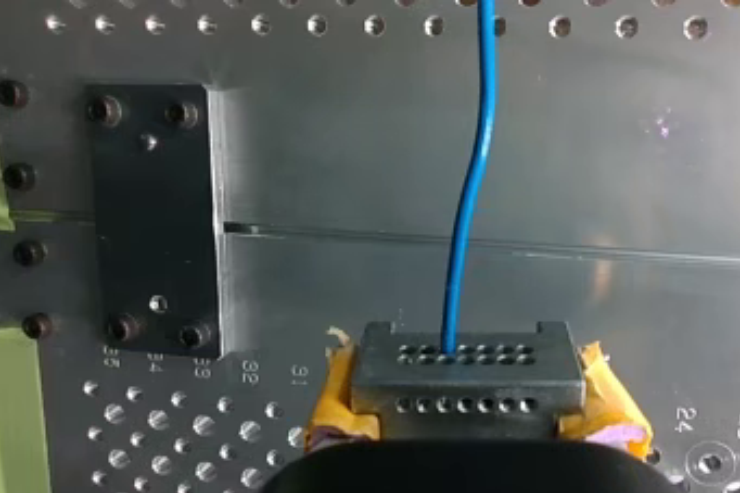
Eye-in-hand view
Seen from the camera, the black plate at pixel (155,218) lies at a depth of 0.24m.
